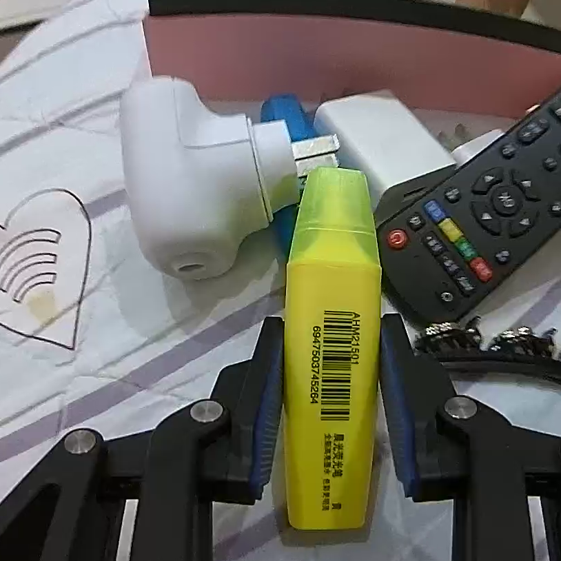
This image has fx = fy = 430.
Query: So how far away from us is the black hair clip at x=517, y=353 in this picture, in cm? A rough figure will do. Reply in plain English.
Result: The range from the camera to the black hair clip at x=517, y=353 is 13 cm.
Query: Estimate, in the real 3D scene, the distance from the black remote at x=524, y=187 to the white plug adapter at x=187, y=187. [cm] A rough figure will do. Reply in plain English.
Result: The straight-line distance between the black remote at x=524, y=187 and the white plug adapter at x=187, y=187 is 12 cm.
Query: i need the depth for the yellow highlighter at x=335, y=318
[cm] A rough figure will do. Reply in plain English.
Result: From where the picture was taken, the yellow highlighter at x=335, y=318 is about 11 cm away.
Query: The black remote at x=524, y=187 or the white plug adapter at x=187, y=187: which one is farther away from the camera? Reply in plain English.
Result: In terms of distance to the camera, between the black remote at x=524, y=187 and the white plug adapter at x=187, y=187 the larger belongs to the black remote.
